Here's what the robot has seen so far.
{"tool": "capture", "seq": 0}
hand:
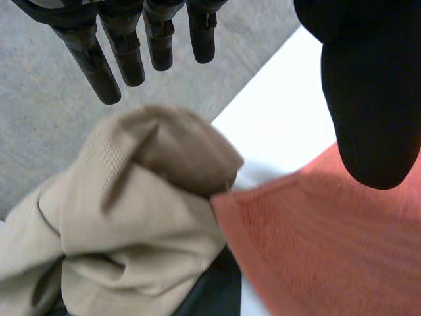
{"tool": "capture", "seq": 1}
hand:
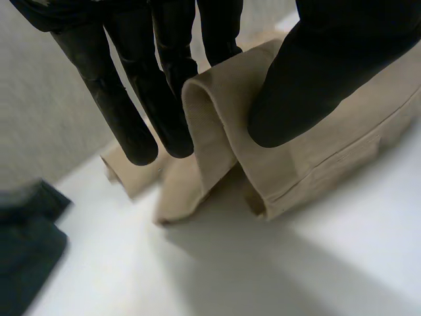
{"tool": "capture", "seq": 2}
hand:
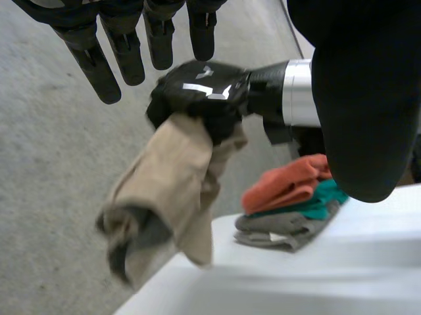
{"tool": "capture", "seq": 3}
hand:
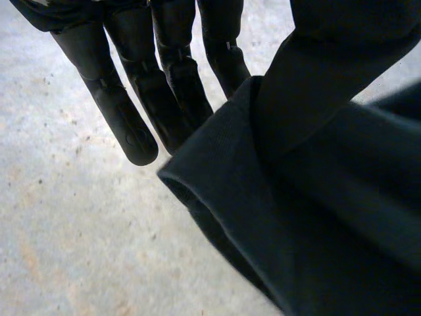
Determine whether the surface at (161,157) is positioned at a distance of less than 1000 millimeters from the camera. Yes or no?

Yes.

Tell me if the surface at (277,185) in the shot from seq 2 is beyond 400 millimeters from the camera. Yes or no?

Yes.

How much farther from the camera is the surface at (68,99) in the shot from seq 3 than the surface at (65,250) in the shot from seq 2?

116 millimeters.

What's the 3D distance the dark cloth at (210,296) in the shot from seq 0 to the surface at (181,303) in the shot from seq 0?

About 21 millimeters.

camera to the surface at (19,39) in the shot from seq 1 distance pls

About 548 millimeters.

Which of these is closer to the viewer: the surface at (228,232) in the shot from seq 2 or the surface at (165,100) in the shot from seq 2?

The surface at (165,100) in the shot from seq 2.

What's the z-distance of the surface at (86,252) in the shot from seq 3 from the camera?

About 510 millimeters.

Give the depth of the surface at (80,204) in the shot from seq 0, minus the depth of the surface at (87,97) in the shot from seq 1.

-478 millimeters.

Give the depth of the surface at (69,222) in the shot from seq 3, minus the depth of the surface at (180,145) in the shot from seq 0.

353 millimeters.

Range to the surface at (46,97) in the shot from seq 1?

About 594 millimeters.

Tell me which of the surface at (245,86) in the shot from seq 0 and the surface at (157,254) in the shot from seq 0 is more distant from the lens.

The surface at (245,86) in the shot from seq 0.

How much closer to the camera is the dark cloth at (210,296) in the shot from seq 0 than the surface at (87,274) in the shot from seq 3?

308 millimeters.

